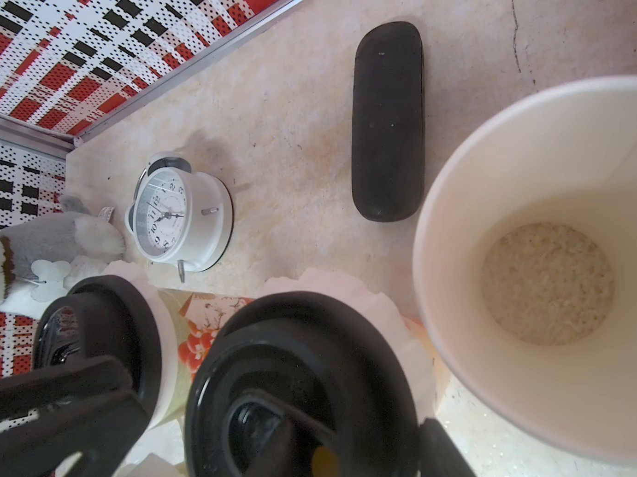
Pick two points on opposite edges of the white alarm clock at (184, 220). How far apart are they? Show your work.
Actual size ≈ 13.0 cm
Opposite edges: (135, 191), (226, 246)
Size in the image = √((226 - 135)² + (246 - 191)²) = 106 px
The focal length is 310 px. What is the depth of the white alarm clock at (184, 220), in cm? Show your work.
Depth = focal length · actual size / size in the image = 310 · 13.0 / 106 = 38.0 cm
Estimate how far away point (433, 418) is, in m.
0.094
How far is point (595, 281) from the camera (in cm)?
17.7
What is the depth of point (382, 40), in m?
0.269
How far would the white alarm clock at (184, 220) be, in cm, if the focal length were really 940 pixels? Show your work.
Depth = focal length · actual size / size in the image = 940 · 13.0 / 106 = 115.3 cm
